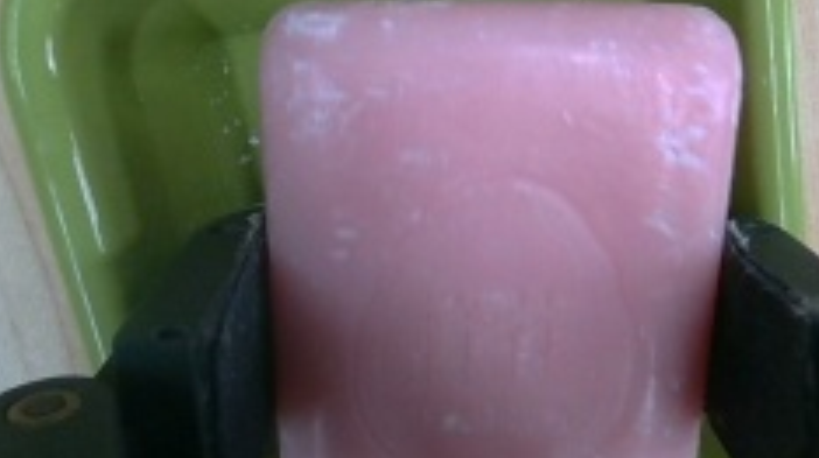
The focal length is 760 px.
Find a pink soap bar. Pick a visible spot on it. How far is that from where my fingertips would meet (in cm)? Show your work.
Where the fingertips would meet: pixel (499, 285), depth ≈ 11.2 cm
Pink soap bar: pixel (498, 134), depth ≈ 7.0 cm
Ahead = object depth - fingertip depth = 7.0 - 11.2 = -4.2 cm
Right of the fingertips ≈ -0.3 cm
Down from the fingertips ≈ -1.6 cm
Total distance = √(ahead² + right² + down²) = √((-4.2)² + (-0.3)² + (-1.6)²) = 4.5 cm
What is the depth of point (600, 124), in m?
0.070
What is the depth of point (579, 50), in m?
0.069
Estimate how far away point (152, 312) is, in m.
0.067
